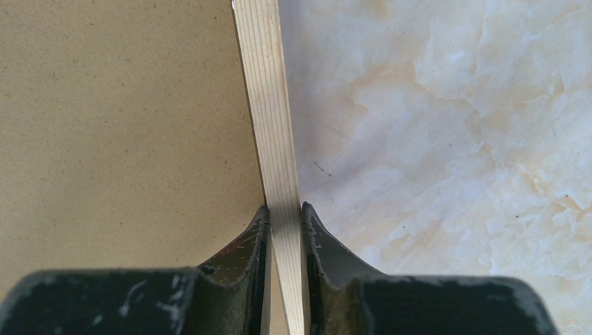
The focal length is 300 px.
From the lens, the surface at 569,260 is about 21.1 cm away.
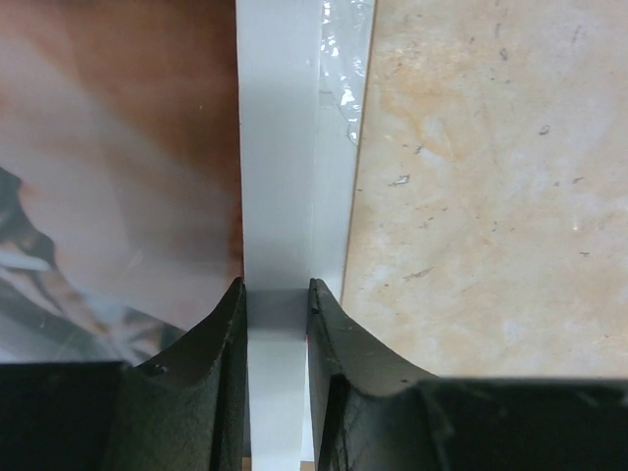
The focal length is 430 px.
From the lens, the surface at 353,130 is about 13.6 cm away.
